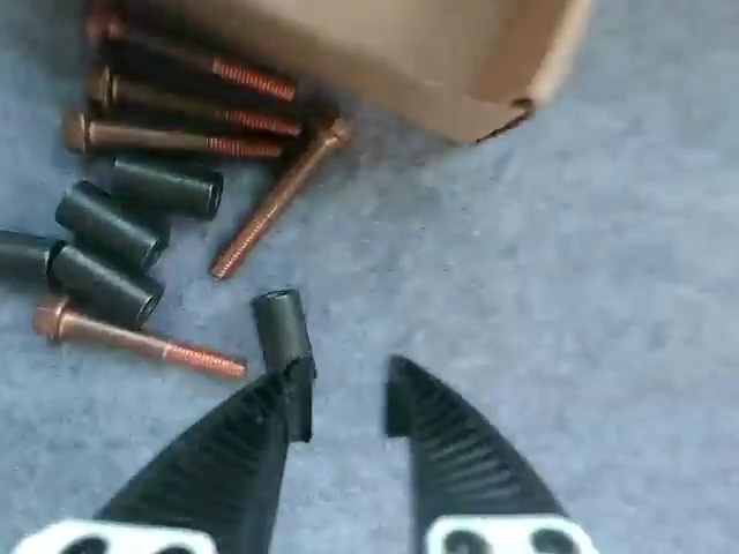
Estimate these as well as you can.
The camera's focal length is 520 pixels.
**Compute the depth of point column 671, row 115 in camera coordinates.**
Around 198 mm.

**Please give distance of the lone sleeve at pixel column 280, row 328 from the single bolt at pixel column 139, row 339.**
I'd say 50 mm.

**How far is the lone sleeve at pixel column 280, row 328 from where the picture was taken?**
Roughly 182 mm.

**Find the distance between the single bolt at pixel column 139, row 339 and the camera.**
About 186 mm.

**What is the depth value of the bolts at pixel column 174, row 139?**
Estimated at 176 mm.

